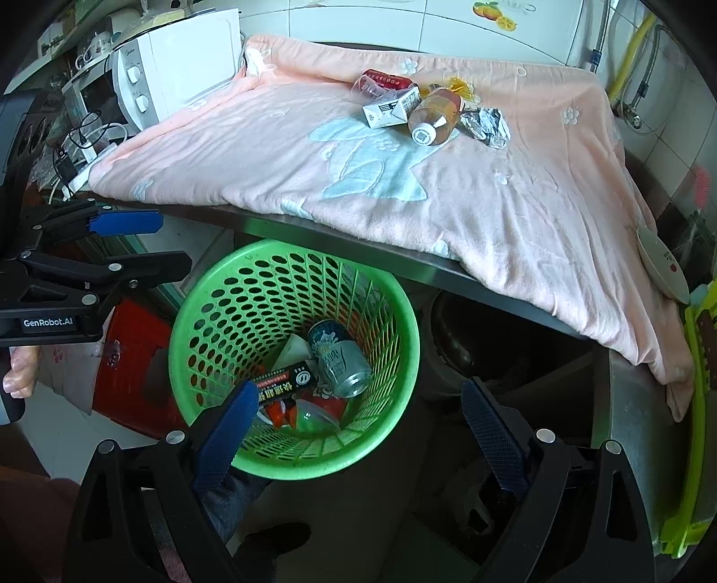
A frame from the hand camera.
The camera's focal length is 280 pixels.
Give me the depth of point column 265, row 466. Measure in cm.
About 20.3 cm

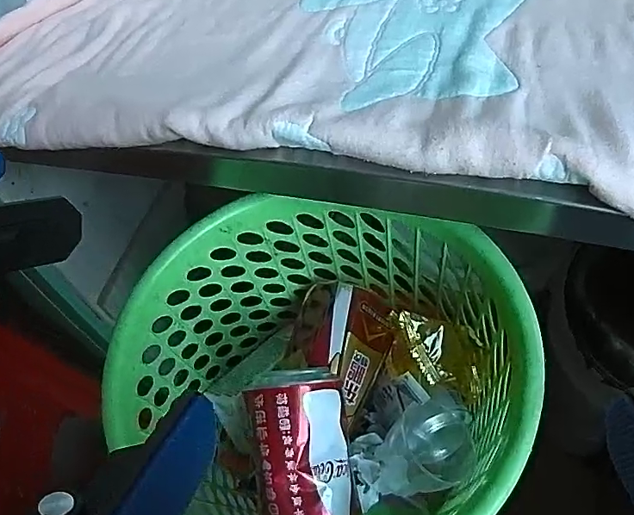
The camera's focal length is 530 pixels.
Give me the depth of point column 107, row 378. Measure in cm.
About 31.3 cm

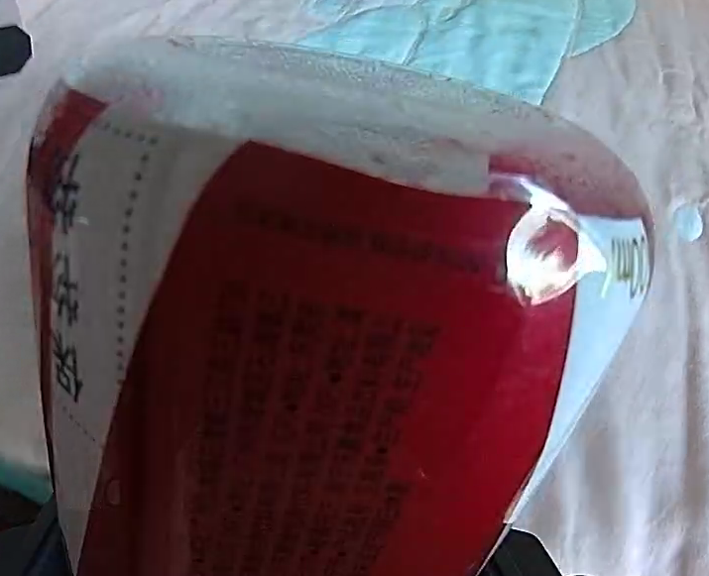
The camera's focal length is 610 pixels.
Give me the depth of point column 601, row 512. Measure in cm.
About 21.5 cm

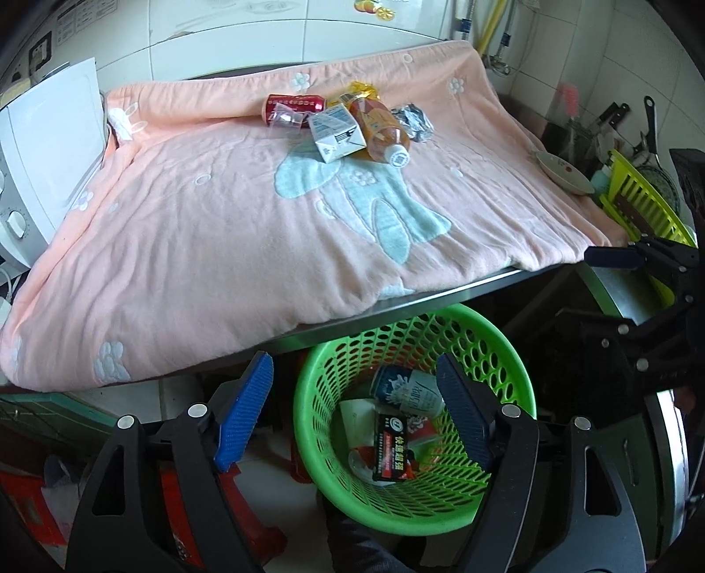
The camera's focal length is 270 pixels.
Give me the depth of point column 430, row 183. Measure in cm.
About 36.0 cm

